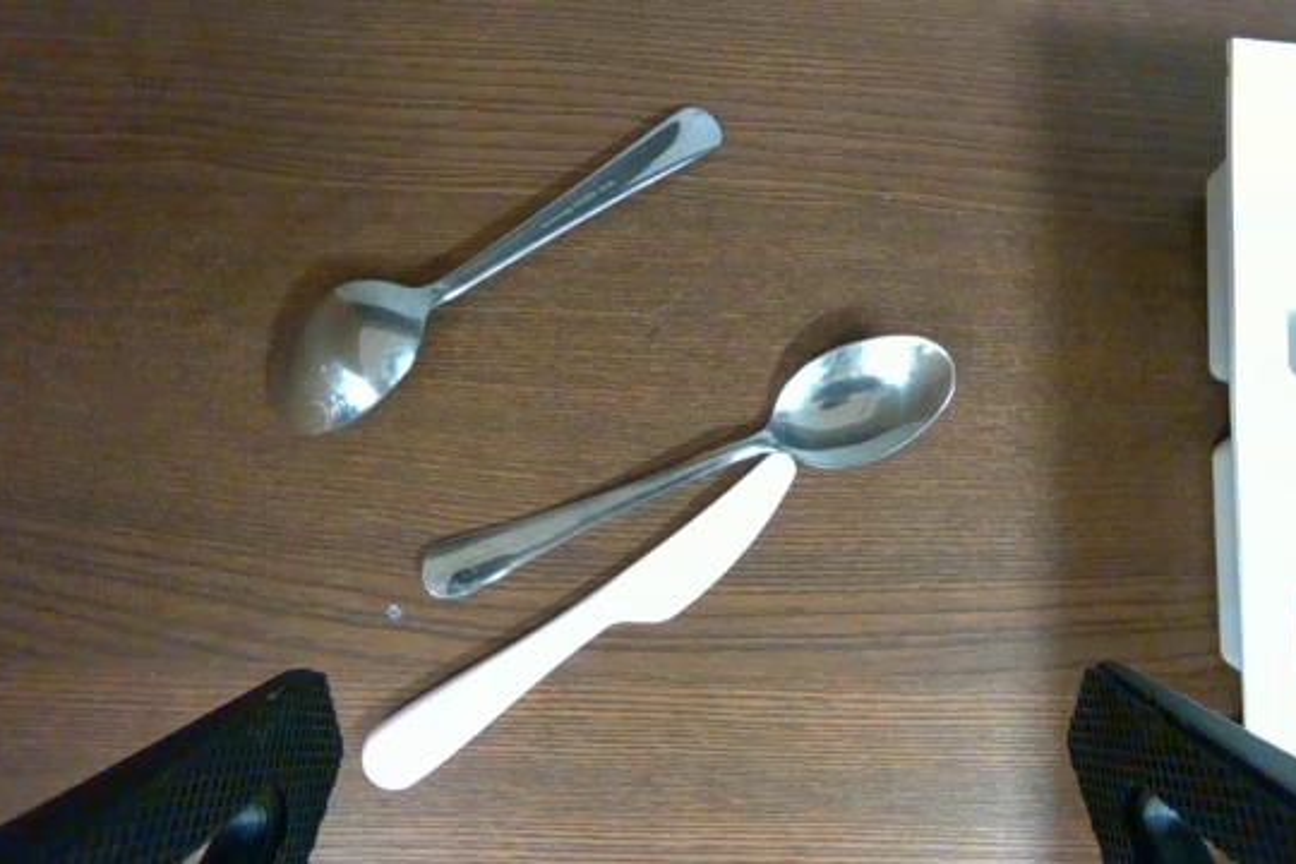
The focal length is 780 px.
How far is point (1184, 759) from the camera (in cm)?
7.4
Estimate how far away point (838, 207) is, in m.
0.291
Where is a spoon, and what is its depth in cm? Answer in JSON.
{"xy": [870, 392], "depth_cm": 27.8}
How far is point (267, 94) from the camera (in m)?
0.286
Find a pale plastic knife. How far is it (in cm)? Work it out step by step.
Position in the image: (646, 596)
Edges: (371, 777), (786, 491)
Span in pixels = sqrt((786 - 371)^2 + (777 - 491)^2) = 504 px
True span: about 17.1 cm
Distance from the camera = focal length * true span / span in pixels = 780 * 17.1 / 504 = 26.5 cm
